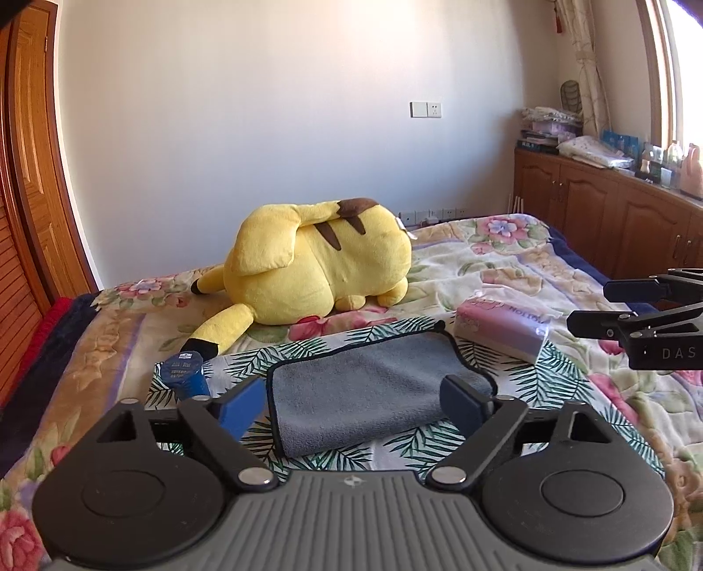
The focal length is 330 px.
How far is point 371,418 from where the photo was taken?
14.93 inches

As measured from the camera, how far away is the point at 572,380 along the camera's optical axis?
16.43 inches

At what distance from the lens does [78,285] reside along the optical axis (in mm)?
1243

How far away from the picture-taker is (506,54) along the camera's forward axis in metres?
1.303

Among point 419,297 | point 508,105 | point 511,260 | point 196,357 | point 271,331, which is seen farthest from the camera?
point 508,105

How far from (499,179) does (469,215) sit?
0.977 ft

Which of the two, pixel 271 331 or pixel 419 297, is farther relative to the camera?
pixel 419 297

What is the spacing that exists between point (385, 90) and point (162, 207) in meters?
1.246

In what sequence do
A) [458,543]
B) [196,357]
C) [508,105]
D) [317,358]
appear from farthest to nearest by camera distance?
[508,105] → [317,358] → [196,357] → [458,543]

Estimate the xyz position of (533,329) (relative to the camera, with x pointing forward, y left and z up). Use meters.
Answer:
(0.448, -0.273, -0.038)

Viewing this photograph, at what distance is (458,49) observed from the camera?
1.274m

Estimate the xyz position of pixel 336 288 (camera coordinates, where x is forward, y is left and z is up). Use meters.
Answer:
(0.642, 0.036, 0.031)

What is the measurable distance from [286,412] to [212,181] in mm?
1372

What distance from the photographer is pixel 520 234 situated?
3.035 feet

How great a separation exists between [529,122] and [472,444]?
2006 millimetres

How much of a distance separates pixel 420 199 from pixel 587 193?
0.886 m

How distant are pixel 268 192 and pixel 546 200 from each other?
145.8cm

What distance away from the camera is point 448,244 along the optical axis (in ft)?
2.968

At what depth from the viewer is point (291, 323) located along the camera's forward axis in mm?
619

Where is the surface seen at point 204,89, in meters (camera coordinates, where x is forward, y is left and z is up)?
(1.154, 0.693, 0.995)

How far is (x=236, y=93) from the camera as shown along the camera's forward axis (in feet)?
3.963

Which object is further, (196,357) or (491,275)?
(491,275)

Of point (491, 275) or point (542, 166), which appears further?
point (542, 166)
